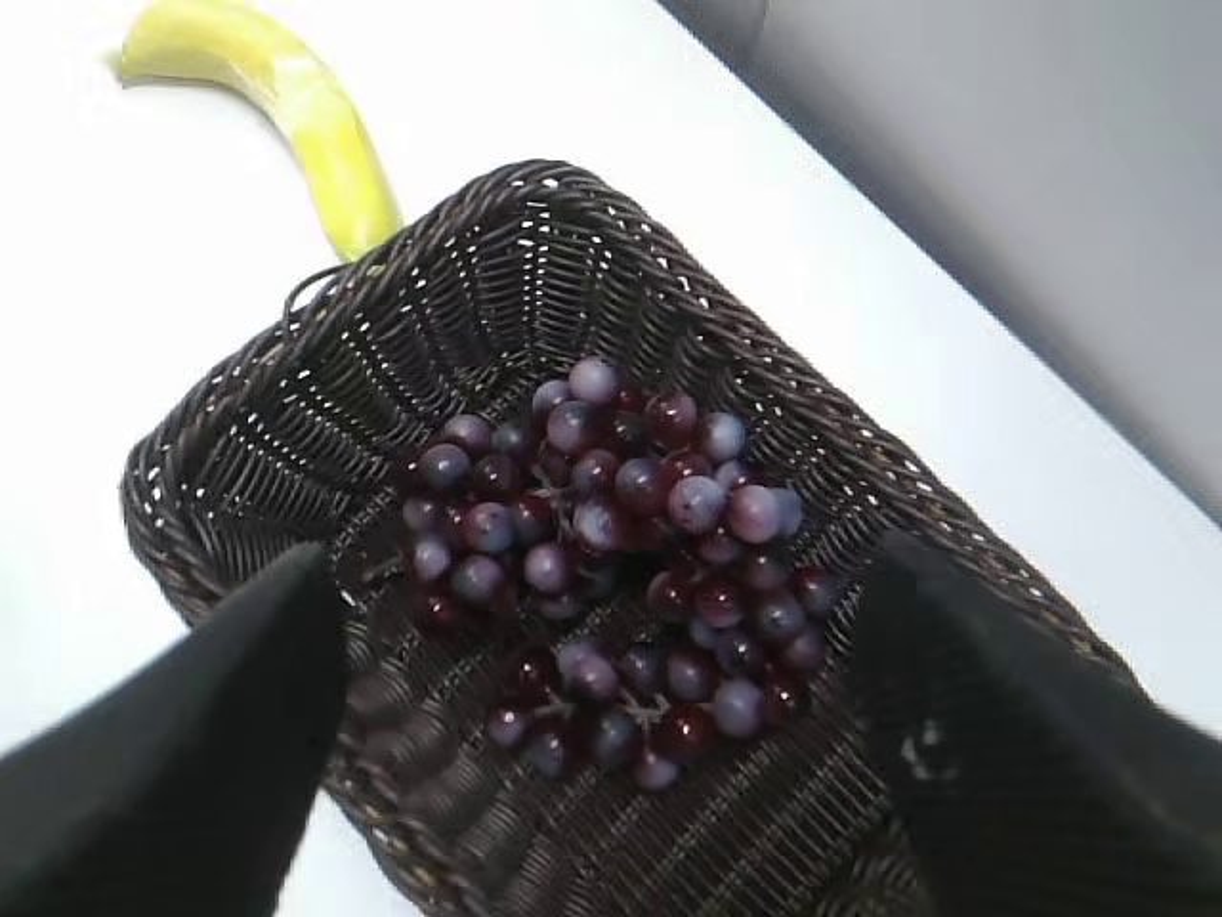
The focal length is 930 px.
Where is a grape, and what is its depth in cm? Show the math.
Pixel: (697, 497)
Edges: (696, 476), (696, 533)
Apparent size = 533 - 476 = 57 px
Physical size ~ 1.8 cm
Distance from the camera = focal length * physical size / apparent size = 930 * 1.8 / 57 = 29.4 cm
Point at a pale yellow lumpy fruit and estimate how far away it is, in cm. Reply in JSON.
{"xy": [222, 42], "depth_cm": 41.8}
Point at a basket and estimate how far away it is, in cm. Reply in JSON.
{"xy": [531, 272], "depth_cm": 35.3}
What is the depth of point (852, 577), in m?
0.333
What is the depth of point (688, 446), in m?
0.319
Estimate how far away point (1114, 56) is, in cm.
33.8
